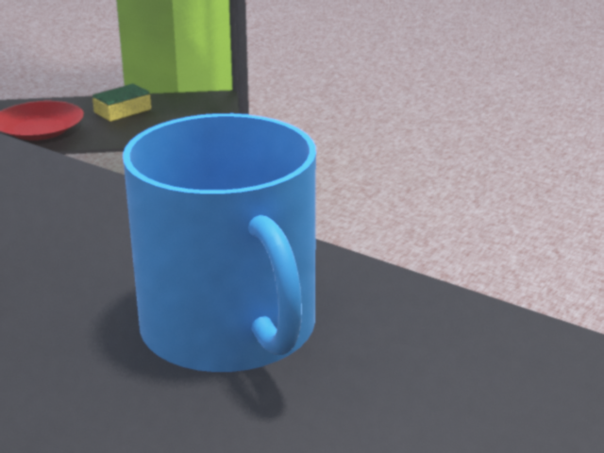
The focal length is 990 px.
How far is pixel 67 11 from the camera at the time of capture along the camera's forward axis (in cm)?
329.0

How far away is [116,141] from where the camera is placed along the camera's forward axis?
166.5cm

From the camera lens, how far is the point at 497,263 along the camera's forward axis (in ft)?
6.08

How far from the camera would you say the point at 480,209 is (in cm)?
204.4

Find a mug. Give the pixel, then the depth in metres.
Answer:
[223,239], 0.431 metres

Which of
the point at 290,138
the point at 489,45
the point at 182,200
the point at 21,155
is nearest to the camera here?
the point at 182,200

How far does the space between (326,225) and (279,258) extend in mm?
1579

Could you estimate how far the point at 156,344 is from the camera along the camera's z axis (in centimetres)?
47.4

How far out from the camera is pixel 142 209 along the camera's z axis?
441mm

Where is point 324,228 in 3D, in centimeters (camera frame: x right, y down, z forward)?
(4.4, 0.5, 197.4)

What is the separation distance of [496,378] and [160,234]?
0.17m

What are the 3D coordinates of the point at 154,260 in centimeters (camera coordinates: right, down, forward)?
(-6.7, 1.6, 44.9)

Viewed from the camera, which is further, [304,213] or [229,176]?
[229,176]

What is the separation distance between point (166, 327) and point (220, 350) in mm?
28

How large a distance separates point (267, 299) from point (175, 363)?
5.8cm

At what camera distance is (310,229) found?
462 millimetres

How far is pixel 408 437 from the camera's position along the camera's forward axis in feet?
1.39

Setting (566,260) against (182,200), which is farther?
(566,260)
